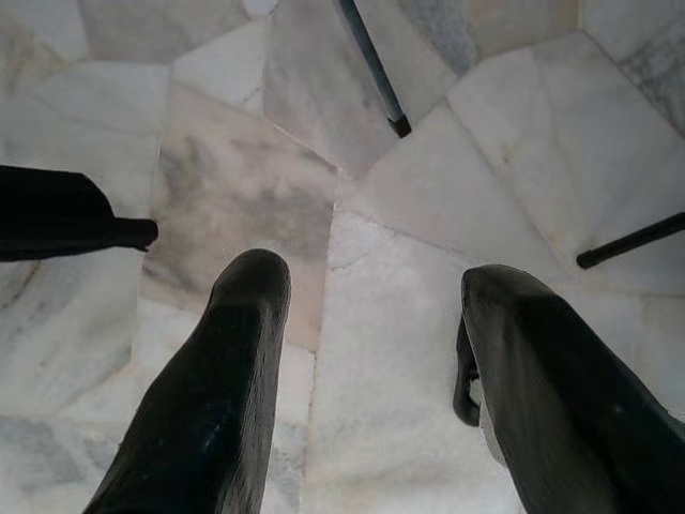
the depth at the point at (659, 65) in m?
0.654 m
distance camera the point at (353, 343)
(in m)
0.654 m
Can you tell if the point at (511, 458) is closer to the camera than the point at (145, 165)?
Yes
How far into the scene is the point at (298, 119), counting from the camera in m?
0.696 m
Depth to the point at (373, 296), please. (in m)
0.658 m
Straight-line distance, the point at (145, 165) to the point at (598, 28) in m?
0.764 m
